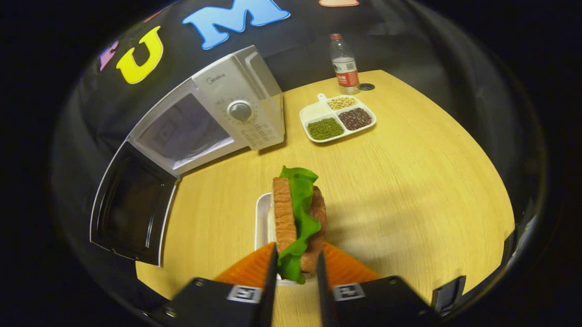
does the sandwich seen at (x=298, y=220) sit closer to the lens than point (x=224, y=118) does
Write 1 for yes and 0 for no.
1
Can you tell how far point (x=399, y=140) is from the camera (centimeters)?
26.3
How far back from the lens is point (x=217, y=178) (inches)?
15.3
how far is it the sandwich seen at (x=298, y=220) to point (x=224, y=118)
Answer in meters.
0.286
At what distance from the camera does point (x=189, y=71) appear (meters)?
0.424
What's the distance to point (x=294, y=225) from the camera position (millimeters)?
117
